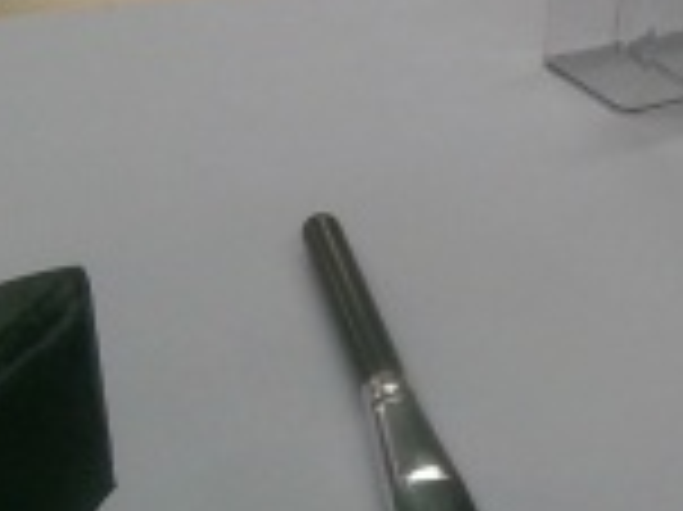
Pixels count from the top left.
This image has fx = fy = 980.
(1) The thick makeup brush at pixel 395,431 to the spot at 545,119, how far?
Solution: 18.4 centimetres
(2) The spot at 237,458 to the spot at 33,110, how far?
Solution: 19.4 centimetres
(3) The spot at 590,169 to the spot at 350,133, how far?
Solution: 8.7 centimetres
